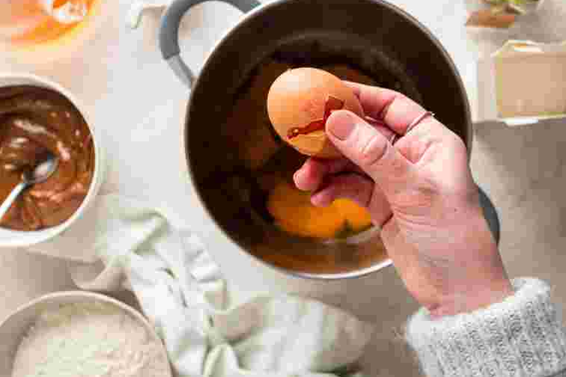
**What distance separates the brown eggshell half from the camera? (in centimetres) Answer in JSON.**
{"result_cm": 44.5}

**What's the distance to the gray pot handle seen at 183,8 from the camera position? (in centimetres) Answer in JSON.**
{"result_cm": 51.5}

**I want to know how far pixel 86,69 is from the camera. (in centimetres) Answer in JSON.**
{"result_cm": 58.5}

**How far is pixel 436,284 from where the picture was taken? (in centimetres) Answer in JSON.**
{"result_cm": 47.3}

